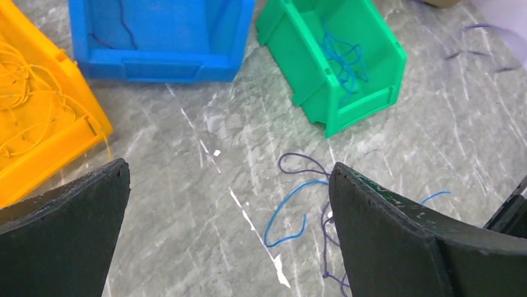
Starting from the centre of the picture, which direction leads toward the orange bin at x=9, y=118, right or left?
left

If the orange bin at x=9, y=118 swapped spots with whatever lies at the centre of the frame, would the orange bin at x=9, y=118 head left or right?
right

